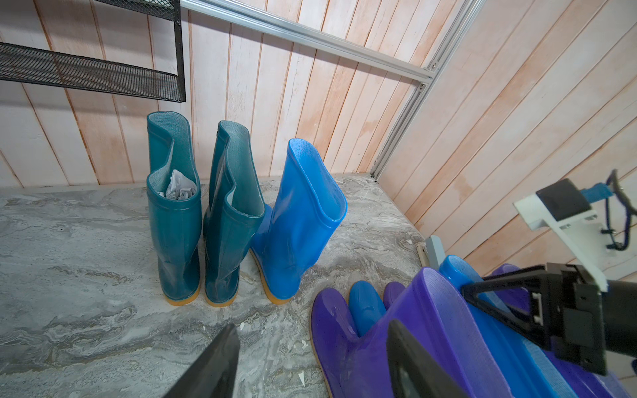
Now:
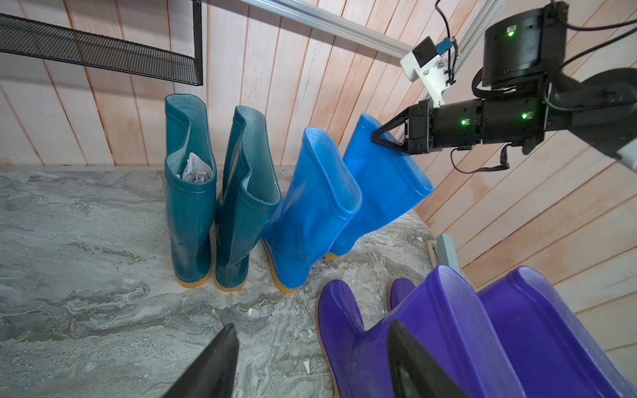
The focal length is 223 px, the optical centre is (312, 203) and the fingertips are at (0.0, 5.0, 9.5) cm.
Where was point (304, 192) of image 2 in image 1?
[290, 202]
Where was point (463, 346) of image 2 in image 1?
[449, 346]
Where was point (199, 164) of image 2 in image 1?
[183, 180]
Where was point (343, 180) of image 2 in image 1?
[328, 189]
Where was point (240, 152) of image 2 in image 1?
[224, 166]
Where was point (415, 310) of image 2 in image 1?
[403, 313]
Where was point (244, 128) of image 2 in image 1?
[228, 143]
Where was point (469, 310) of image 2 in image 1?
[455, 310]
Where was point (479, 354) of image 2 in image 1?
[465, 353]
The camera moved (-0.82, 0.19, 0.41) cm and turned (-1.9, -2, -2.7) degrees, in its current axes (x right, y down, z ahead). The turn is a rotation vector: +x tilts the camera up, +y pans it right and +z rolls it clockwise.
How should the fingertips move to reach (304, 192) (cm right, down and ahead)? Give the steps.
Match in image 1: (290, 202)
Lens distortion: small
Corrected for the turn = (290, 202) rotated by (1.9, 2, 2.7) degrees = (298, 194)
Shift in x = 298 - 304 = -6 px, too small to triangulate
Estimated depth ≈ 33.6 cm
Right of the camera ≈ -1.3 cm
Down from the camera ≈ -1.5 cm
From the fingertips = (right, down, depth) - fingertips = (-1.3, -1.5, 33.6) - (0.0, 5.0, 9.5) = (-1.3, -6.5, 24.1) cm
Between the fingers? no
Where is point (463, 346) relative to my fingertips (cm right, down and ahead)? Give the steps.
Match in image 1: (449, 346)
Lens distortion: small
Corrected for the turn = (449, 346) rotated by (1.9, 2, 2.7) degrees = (450, 345)
Shift in x = 450 - 463 = -13 px
Pixels from centre = 450 - 312 = 138 px
Depth = (focal length · move right - pixels from centre · move ahead) / shift = (223 · (-0.82) - 138 · 0.41) / (-13) = (-182.86 - 56.58) / (-13) = -239.44 / (-13) = 18.4 cm
Right of the camera ≈ 12.4 cm
Down from the camera ≈ 11.0 cm
From the fingertips = (right, down, depth) - fingertips = (12.4, 11.0, 18.4) - (0.0, 5.0, 9.5) = (12.4, 6.0, 8.9) cm
Between the fingers? no
